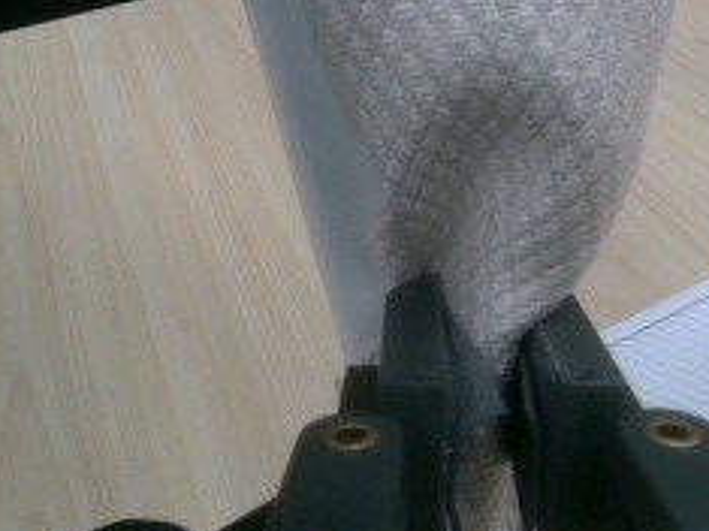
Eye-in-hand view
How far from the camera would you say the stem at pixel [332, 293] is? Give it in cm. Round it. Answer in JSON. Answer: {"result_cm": null}
Point to the beige quilted cloth, then give the depth in cm. Answer in JSON. Answer: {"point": [502, 122], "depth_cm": 8}
